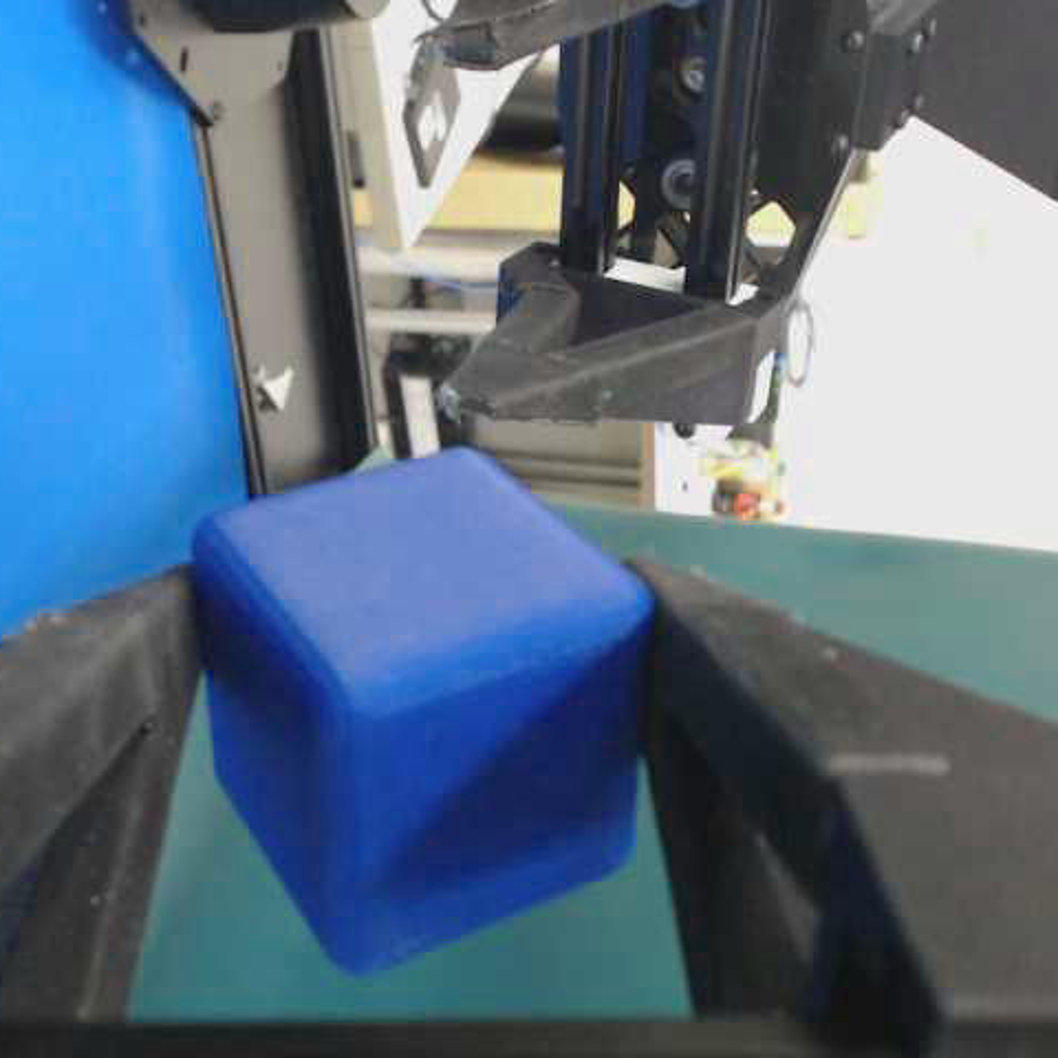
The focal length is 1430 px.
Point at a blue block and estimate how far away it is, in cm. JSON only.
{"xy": [422, 649], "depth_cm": 13.9}
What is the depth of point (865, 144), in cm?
29.7
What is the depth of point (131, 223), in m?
0.633
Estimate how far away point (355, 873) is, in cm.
14.5
